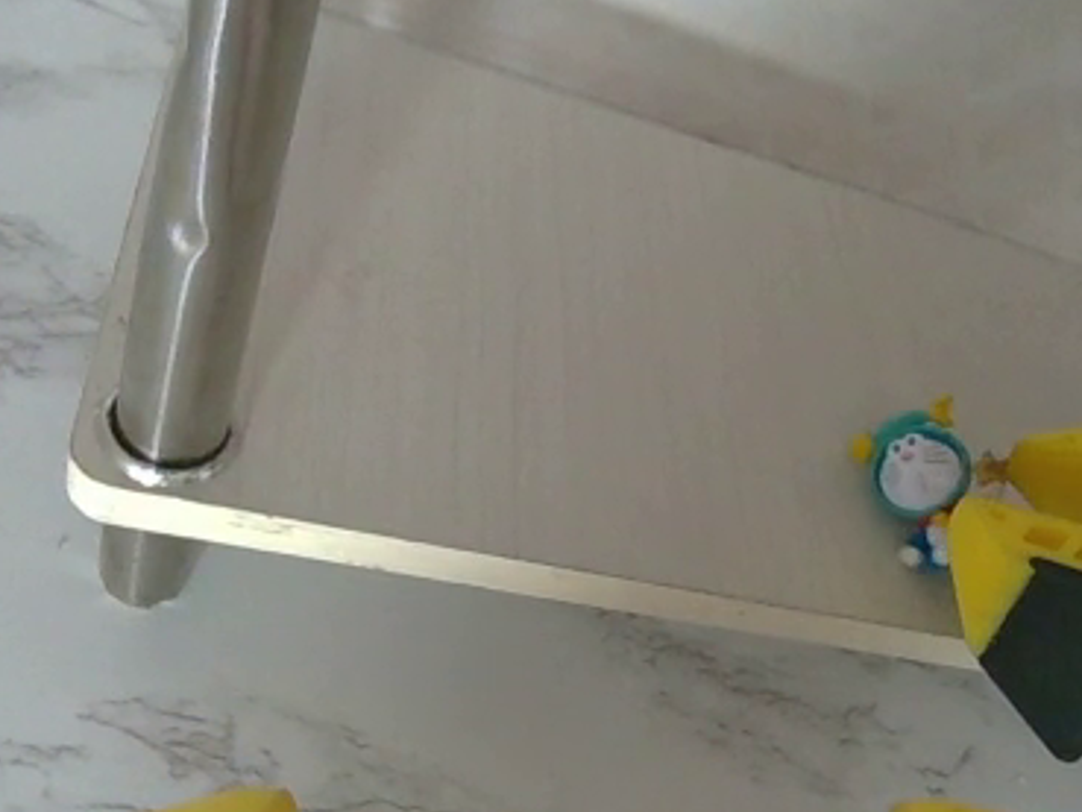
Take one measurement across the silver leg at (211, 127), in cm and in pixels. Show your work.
Physical span ≈ 2.1 cm
Endpoints: (161, 117), (287, 143)
Span in pixels = √((287 − 161)² + (143 − 117)²) = 129 px
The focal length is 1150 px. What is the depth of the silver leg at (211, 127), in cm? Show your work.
Depth = focal length × physical span ÷ span in pixels = 1150 × 2.1 ÷ 129 = 18.7 cm
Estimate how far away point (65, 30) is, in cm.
41.9
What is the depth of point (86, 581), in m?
0.306
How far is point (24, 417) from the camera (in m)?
0.326
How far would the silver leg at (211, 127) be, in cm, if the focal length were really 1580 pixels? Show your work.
Depth = focal length × physical span ÷ span in pixels = 1580 × 2.1 ÷ 129 = 25.7 cm
